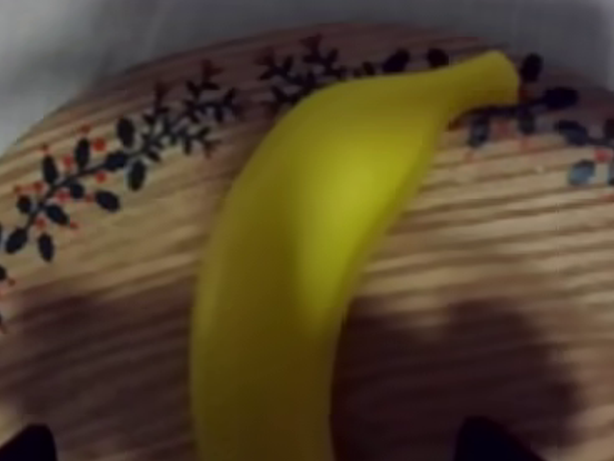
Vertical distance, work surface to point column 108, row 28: 0 cm
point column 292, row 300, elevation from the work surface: 4 cm
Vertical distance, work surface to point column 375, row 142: 3 cm
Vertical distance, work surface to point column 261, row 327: 4 cm
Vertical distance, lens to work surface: 16 cm
